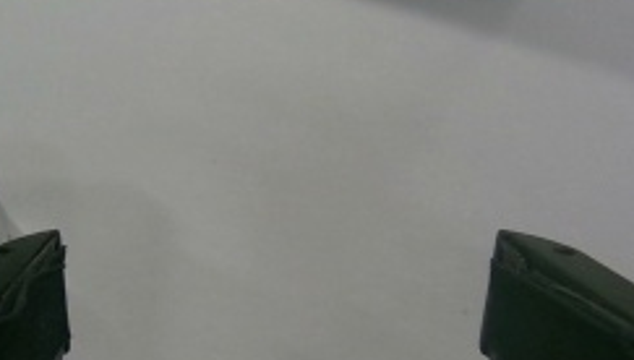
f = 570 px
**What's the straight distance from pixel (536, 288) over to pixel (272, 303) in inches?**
3.6 inches.

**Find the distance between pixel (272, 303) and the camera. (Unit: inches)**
6.4 inches.

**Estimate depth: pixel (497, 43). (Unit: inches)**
8.8 inches.

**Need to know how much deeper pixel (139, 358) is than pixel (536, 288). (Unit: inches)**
2.7 inches.

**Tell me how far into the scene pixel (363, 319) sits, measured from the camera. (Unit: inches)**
6.4 inches.

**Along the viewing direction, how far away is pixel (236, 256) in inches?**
6.8 inches.

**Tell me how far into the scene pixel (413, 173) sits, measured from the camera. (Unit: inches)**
7.5 inches.

